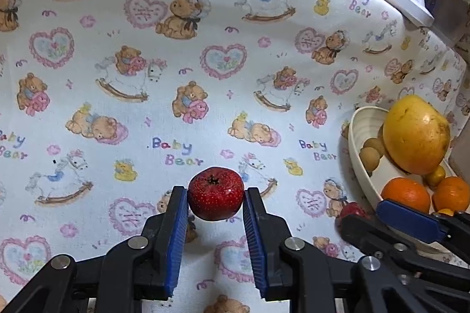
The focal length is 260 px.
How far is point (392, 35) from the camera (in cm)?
20.2
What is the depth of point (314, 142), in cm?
23.5
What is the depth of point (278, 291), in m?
0.066
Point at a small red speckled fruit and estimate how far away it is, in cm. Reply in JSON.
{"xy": [217, 189], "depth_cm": 11.6}
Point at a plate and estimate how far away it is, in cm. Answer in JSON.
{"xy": [366, 121], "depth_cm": 25.7}
